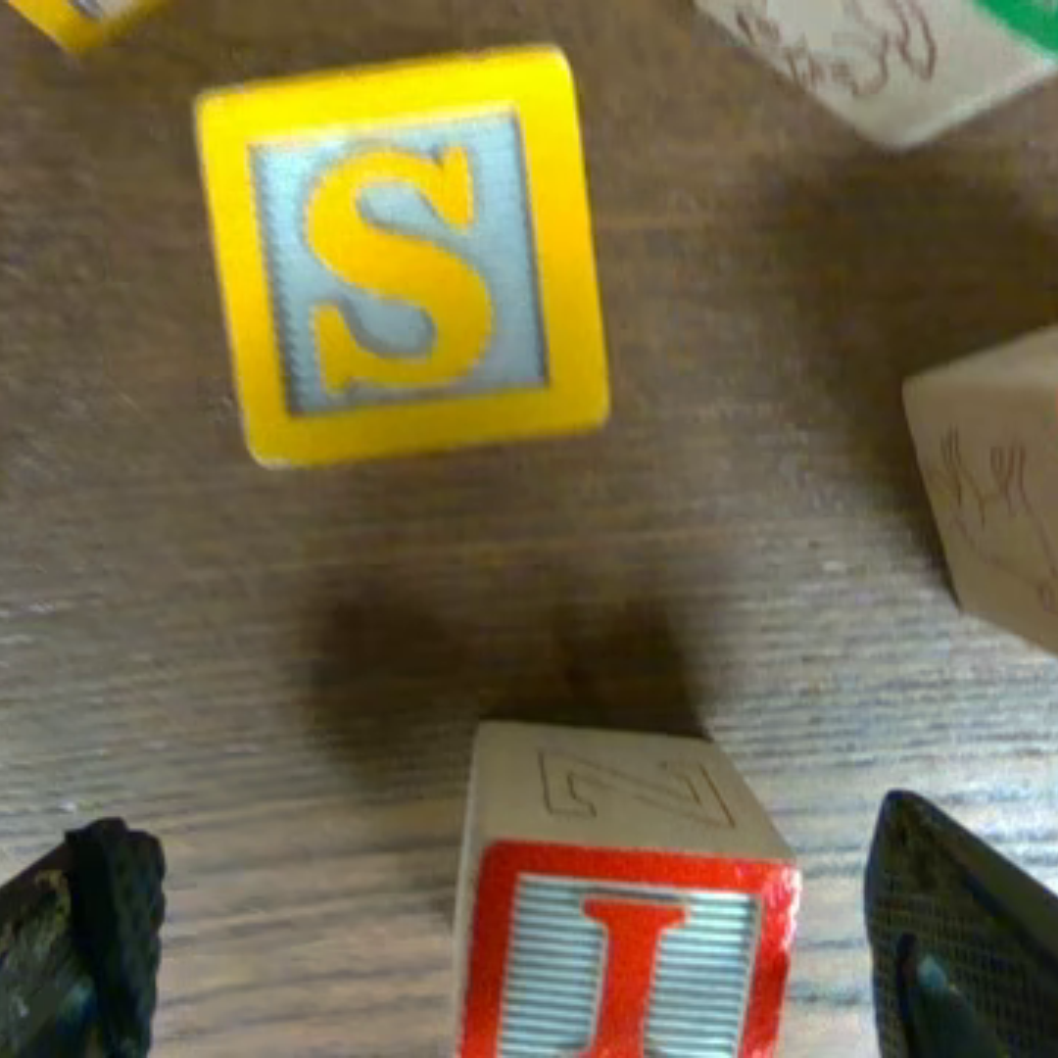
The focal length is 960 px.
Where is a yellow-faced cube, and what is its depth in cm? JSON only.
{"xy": [398, 195], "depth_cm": 7.8}
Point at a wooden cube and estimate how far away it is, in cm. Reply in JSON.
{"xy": [627, 871], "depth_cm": 8.7}
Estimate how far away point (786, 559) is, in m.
0.114
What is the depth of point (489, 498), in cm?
11.3
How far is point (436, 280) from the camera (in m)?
0.079
